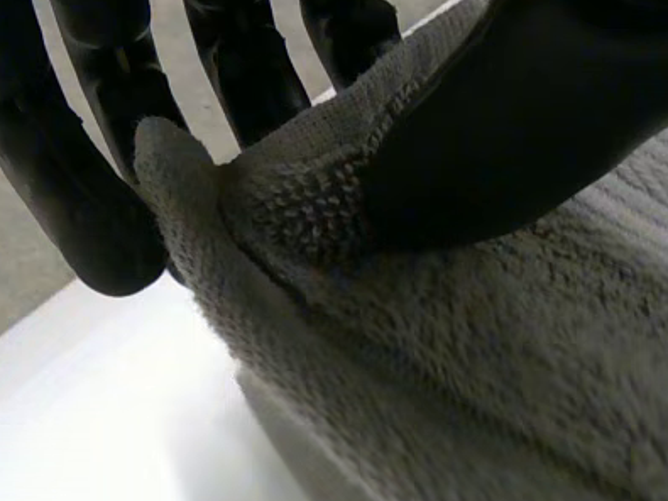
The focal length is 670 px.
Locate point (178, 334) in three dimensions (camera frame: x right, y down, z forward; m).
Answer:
(-0.078, 0.042, 0.328)

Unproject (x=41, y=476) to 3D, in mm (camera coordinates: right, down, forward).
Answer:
(-128, 99, 279)

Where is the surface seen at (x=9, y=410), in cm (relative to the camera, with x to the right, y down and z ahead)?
(-18.9, 9.3, 37.3)

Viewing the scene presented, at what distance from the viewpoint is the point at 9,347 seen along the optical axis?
49.3 cm

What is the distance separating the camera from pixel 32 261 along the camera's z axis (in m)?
0.545

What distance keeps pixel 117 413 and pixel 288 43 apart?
401 millimetres

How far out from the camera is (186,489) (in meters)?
0.213

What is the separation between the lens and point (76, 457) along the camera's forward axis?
0.904 feet

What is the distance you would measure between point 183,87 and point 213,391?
0.371m

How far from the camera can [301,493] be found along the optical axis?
0.595 ft

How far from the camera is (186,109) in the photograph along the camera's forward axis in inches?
22.45

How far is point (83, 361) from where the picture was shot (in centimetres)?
37.0

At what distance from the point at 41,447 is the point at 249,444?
0.477 feet

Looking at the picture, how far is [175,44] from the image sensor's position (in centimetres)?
55.6

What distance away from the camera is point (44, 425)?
0.324 meters
